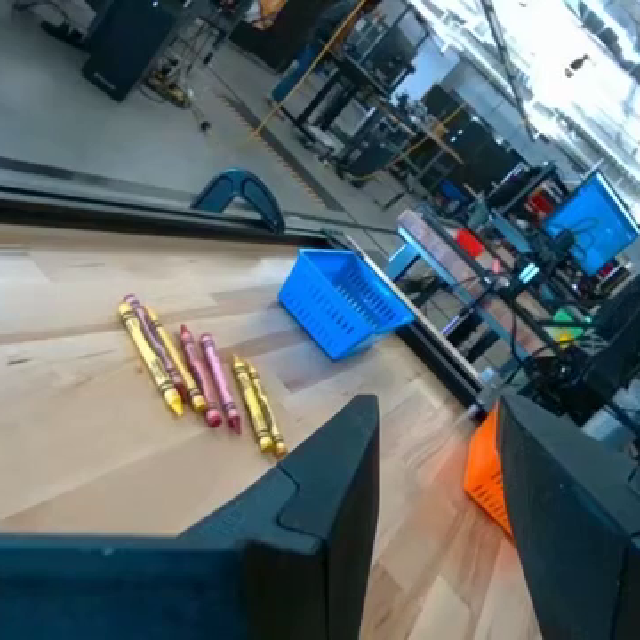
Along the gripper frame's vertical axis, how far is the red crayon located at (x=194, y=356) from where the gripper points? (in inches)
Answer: In the end effector's frame, the vertical correction needed to align with the red crayon located at (x=194, y=356) is 3.9 inches down.
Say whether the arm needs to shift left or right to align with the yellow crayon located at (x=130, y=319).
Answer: Left.
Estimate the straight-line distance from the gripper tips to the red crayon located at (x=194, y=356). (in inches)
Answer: About 12.7 inches from the red crayon located at (x=194, y=356).
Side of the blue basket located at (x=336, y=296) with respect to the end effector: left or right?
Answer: Going by the photo, left.
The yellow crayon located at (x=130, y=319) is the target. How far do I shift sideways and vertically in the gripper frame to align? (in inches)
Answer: To line the gripper up with the yellow crayon located at (x=130, y=319) in its own frame, it should move 7.2 inches left and 2.7 inches down.
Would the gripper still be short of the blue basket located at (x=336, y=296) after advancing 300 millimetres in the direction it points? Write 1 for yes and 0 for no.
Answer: 1
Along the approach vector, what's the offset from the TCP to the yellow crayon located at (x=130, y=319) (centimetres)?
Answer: Close to 25.8 centimetres.
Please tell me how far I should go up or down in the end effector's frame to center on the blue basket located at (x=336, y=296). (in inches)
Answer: The up/down offset of the blue basket located at (x=336, y=296) from the tool axis, in the tool frame, is 4.1 inches down.
